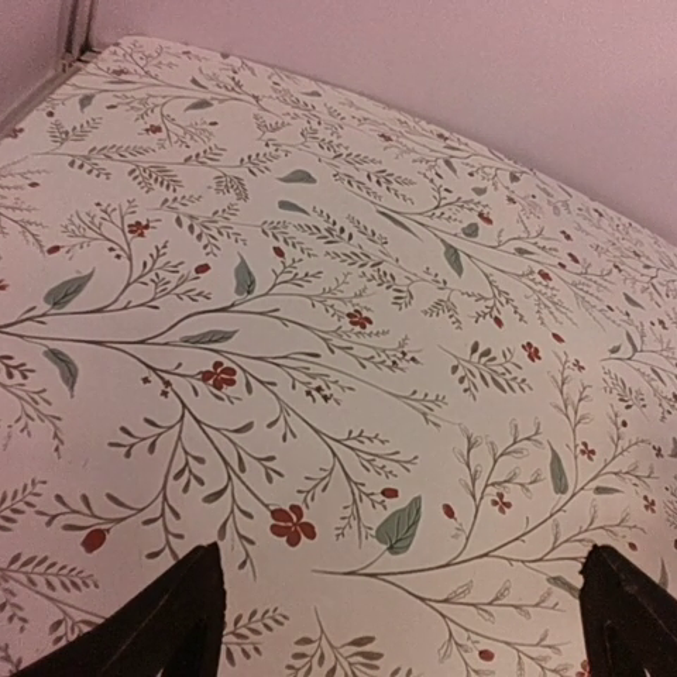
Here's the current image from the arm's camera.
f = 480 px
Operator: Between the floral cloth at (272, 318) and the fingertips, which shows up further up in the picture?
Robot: In the picture, the floral cloth at (272, 318) appears further up.
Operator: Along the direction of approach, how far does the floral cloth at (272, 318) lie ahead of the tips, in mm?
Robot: 162 millimetres from the fingertips.
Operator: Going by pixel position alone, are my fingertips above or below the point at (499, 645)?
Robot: The fingertips appear above the point at (499, 645) in the photo.
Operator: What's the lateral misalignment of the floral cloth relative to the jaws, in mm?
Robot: 68 millimetres left to line up with the floral cloth.
